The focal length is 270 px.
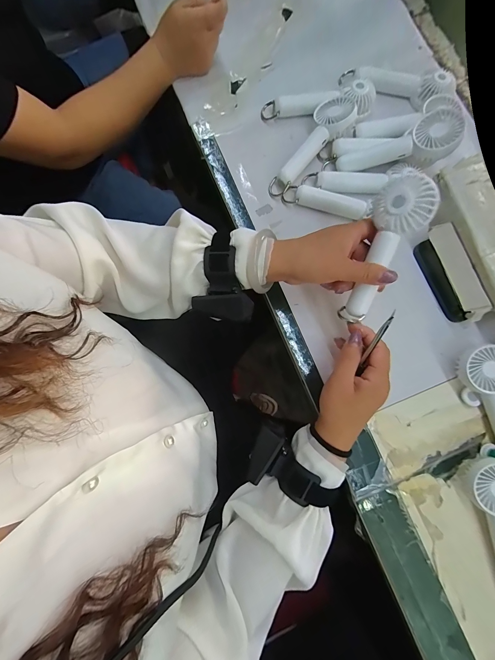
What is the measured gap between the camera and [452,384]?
0.346 metres

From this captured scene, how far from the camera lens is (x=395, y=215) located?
10.42 inches

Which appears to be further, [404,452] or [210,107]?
[210,107]

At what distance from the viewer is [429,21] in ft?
1.491

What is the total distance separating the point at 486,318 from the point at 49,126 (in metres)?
0.628

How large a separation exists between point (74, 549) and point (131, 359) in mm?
124

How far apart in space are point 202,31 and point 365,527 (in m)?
0.675

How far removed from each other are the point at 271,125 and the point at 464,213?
0.969ft

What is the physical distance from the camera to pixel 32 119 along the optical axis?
339 millimetres

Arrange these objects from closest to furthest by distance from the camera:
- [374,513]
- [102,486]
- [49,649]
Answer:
[49,649], [102,486], [374,513]

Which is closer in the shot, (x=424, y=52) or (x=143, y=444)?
(x=143, y=444)

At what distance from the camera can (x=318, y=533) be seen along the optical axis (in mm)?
276

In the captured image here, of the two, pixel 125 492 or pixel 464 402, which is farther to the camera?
pixel 464 402

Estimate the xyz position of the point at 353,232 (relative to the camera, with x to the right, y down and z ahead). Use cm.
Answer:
(11.2, -10.3, 28.7)

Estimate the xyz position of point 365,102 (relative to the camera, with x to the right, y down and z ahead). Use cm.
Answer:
(17.2, -33.3, 39.8)

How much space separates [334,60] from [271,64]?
110 millimetres

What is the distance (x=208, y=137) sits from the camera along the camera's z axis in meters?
0.410

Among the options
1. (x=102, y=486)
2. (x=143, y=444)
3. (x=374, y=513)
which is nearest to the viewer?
(x=102, y=486)

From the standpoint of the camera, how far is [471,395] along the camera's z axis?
13.12 inches

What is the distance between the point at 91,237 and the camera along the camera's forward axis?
0.903 feet

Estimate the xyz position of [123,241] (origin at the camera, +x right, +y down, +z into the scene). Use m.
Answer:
(-0.137, -0.098, 0.301)

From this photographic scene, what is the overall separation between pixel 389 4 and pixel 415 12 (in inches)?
2.67

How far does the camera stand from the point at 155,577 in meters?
0.185
